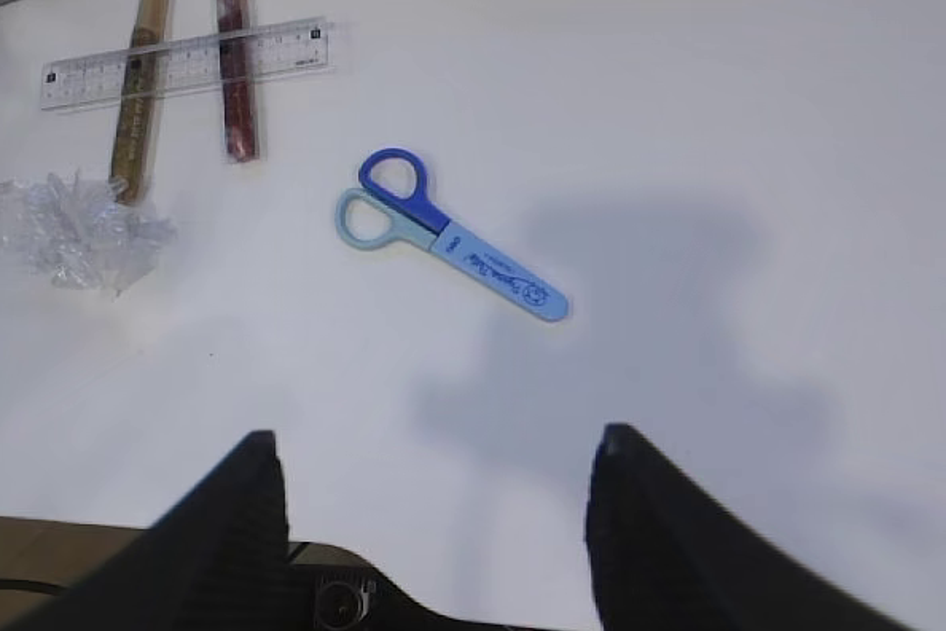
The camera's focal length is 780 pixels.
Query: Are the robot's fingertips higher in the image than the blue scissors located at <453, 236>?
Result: no
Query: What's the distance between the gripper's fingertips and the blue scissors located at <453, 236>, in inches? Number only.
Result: 9.7
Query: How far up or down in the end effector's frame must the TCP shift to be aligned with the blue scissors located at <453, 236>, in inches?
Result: down: 2.2
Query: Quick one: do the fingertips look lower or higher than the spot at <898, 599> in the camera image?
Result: higher
